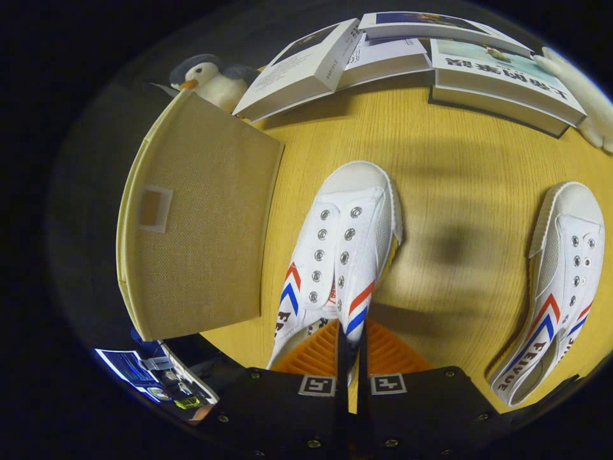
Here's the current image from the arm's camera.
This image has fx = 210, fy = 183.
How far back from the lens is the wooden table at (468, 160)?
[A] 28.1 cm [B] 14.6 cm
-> [B]
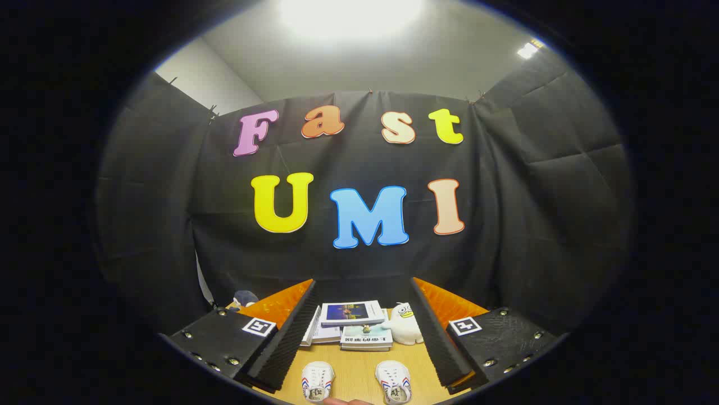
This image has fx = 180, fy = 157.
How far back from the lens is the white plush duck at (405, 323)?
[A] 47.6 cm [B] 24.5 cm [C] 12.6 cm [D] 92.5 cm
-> [A]
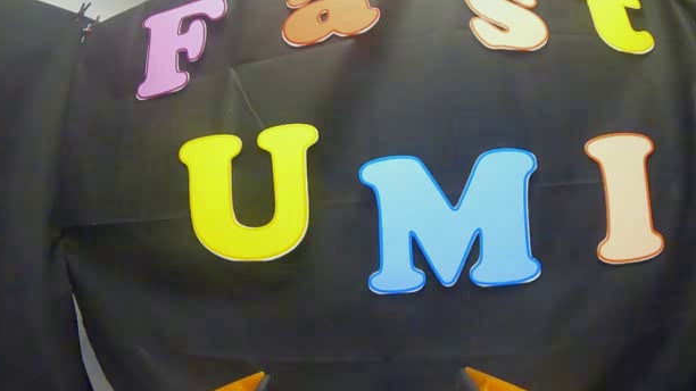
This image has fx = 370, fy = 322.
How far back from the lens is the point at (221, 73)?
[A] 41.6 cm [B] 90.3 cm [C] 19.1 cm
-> [B]
